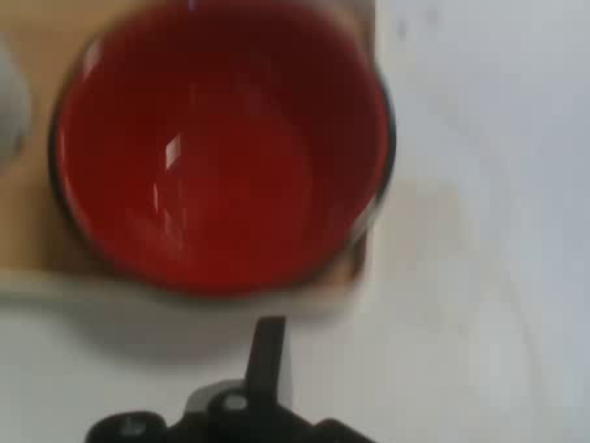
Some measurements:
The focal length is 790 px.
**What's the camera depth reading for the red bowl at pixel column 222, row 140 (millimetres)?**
392 mm, roughly.

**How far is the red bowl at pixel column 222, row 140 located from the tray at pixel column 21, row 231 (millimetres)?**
About 108 mm apart.

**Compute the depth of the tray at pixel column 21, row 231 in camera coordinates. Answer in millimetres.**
That's 393 mm.

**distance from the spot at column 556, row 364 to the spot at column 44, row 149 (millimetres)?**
274 mm

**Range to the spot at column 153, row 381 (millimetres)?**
The camera is 368 mm from the spot at column 153, row 381.

